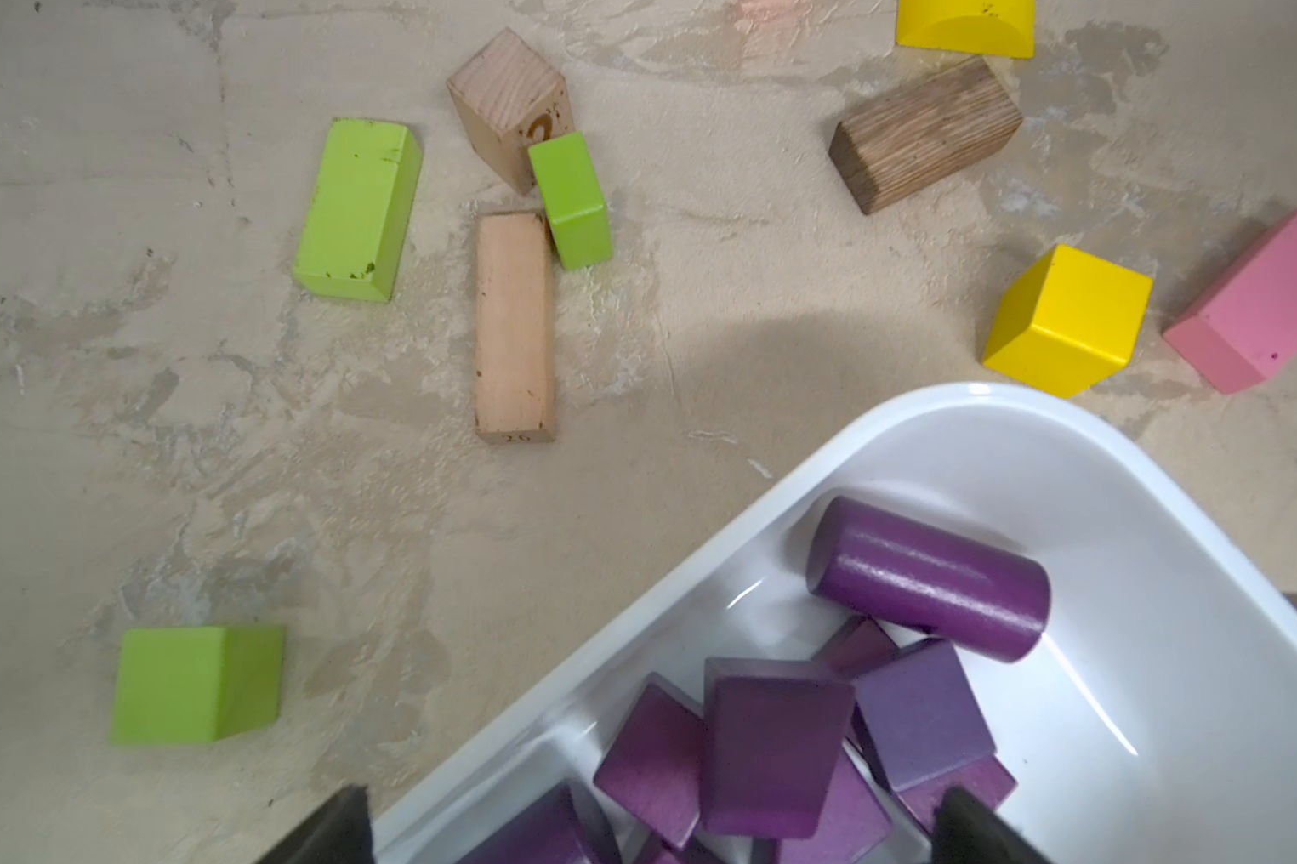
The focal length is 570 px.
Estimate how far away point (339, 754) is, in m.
0.18
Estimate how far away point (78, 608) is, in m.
0.19
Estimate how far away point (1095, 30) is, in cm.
22.3
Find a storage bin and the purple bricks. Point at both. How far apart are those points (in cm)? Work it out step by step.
Storage bin: at (1190, 702), depth ≈ 14.9 cm
Purple bricks: at (774, 744), depth ≈ 13.4 cm
Offset in the image plane ≈ 11.2 cm
Depth offset = 14.9 − 13.4 = 1.5 cm
Total distance = √(offset in the image plane² + depth offset²) = √(11.2² + 1.5²) = 11.3 cm
